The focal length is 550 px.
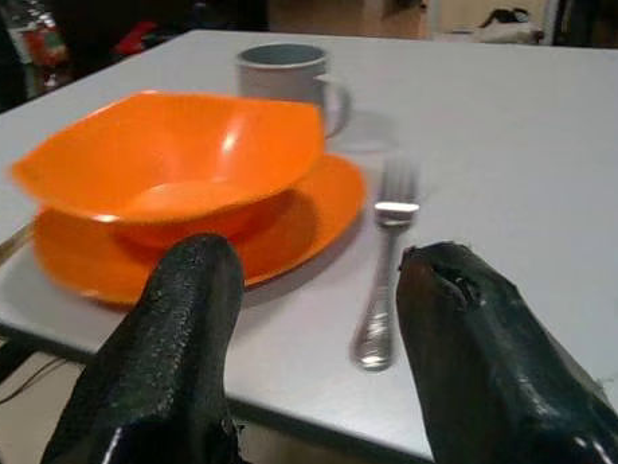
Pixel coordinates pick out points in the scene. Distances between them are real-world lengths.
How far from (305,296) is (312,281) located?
1.3 cm

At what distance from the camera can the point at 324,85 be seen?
1.490 feet

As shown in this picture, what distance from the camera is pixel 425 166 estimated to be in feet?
1.53

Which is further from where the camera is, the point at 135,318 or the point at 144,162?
the point at 144,162

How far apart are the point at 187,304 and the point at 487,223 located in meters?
0.35

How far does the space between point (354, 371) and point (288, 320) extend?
49 millimetres

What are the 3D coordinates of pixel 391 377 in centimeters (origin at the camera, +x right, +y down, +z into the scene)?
(4.1, 7.2, 27.7)

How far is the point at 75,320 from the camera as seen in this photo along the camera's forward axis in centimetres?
30.6

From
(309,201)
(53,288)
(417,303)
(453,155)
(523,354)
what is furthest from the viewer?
(453,155)

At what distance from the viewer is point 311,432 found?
255 mm

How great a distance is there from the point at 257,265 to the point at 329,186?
0.336 feet

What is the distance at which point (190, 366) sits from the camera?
6.3cm

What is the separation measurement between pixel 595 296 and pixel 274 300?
0.18m

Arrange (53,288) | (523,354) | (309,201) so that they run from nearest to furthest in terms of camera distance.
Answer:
1. (523,354)
2. (53,288)
3. (309,201)

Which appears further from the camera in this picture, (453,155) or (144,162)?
(453,155)

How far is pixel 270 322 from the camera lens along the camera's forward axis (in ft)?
1.00

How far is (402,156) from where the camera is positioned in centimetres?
48.2

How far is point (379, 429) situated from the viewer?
0.25 meters

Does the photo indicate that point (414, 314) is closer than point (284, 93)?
Yes

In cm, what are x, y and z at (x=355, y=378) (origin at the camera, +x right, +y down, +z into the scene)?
(2.3, 7.3, 27.6)

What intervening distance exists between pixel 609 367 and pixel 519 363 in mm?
253

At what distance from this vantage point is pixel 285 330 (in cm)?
30.1

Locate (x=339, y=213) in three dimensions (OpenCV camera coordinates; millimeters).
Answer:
(20, -13, 375)
